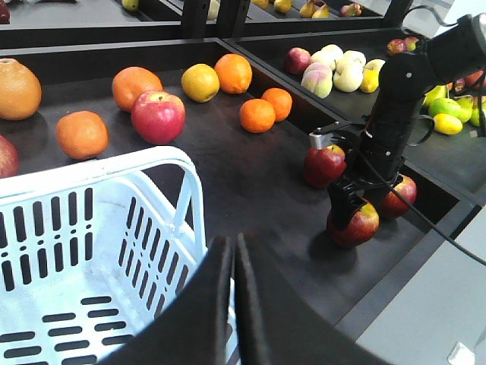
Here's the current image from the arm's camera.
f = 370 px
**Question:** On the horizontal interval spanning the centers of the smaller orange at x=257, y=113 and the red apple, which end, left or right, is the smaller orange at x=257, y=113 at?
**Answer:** right

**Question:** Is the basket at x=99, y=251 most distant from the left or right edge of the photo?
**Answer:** right

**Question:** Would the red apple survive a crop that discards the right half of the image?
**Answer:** yes

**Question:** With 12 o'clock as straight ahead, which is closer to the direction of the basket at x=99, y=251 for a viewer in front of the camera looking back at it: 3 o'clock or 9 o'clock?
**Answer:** 3 o'clock

